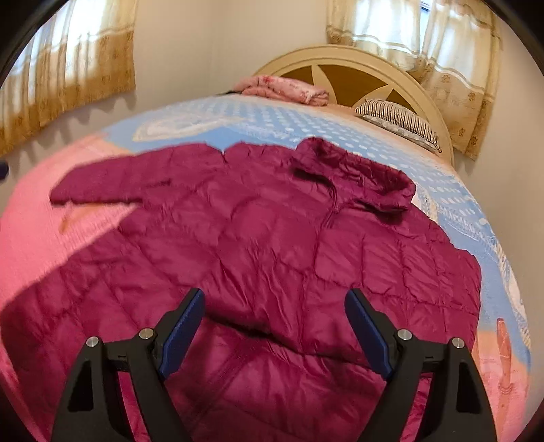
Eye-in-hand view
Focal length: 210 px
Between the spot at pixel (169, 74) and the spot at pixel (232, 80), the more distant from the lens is the spot at pixel (232, 80).
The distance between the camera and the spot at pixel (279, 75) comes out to 1.44 metres.
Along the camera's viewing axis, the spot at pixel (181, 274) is 0.17 metres out.
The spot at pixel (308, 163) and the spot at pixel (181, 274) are 0.26 metres apart.
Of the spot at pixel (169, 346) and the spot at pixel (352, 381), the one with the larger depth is the spot at pixel (352, 381).
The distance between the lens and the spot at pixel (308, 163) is 0.33 metres.
